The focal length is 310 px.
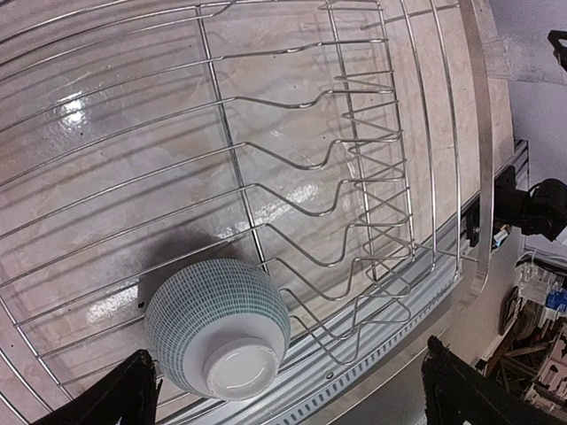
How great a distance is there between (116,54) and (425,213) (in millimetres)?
369

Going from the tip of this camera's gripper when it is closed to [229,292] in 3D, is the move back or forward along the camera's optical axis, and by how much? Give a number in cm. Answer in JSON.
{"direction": "forward", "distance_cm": 9.5}

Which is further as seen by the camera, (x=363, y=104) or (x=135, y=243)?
(x=363, y=104)

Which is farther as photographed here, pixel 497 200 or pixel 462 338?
pixel 462 338

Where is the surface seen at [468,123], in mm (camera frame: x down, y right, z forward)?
(-130, 266, 388)

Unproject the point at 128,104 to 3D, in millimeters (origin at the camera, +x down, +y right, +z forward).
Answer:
(-74, -107, 187)

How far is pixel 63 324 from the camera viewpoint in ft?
0.625

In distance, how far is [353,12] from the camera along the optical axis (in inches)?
10.07

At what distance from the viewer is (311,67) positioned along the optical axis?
0.815ft

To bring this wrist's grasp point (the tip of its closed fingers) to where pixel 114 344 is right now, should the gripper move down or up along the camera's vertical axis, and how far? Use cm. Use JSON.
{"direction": "down", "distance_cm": 5.7}

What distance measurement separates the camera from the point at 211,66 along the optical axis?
0.686 ft

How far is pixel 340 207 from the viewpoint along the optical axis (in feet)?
0.971

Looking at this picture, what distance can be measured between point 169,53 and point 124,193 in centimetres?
10.4

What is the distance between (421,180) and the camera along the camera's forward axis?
351 mm

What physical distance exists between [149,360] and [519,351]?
13.260ft

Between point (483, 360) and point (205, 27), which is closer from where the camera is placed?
point (205, 27)

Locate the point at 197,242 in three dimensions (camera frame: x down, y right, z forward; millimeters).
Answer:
(22, -67, 234)

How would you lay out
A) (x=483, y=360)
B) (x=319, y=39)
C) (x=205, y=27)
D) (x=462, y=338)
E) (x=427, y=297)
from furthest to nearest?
(x=483, y=360)
(x=462, y=338)
(x=427, y=297)
(x=319, y=39)
(x=205, y=27)

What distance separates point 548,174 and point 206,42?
0.715 meters

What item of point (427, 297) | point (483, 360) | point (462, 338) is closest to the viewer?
point (427, 297)

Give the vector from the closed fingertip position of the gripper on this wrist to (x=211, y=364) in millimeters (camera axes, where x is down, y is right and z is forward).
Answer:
(38, -44, 71)

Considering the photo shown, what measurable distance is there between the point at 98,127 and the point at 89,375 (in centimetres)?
20.4

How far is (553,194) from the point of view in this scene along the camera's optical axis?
353mm

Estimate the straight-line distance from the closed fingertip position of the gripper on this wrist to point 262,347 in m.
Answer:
0.088

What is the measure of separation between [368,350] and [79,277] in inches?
13.45

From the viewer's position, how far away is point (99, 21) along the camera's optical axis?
0.528ft

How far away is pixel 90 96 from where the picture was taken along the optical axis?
0.173 meters
